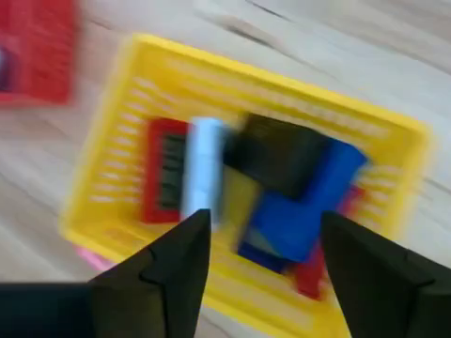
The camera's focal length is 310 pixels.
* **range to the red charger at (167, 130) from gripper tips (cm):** 9.1
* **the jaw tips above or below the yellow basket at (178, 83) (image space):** below
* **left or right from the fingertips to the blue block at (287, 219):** right
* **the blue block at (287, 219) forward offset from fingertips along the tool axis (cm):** 4.0
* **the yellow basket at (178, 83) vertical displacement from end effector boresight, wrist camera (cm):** up 4.0
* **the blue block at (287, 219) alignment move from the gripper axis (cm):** right 1.4 / down 2.2
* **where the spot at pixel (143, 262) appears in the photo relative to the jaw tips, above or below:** below
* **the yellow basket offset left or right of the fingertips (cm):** left 4.8
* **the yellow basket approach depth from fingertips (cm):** 9.8
